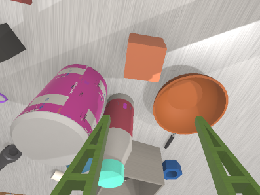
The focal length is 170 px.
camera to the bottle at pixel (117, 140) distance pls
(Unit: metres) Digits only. 0.18
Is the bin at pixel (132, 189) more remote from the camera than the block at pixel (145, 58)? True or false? true
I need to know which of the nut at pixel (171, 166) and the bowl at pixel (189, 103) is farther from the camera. nut
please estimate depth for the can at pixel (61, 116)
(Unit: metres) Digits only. 0.15
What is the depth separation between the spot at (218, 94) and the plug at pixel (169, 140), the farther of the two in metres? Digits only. 0.08
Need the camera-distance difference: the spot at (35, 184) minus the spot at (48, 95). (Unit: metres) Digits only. 0.25
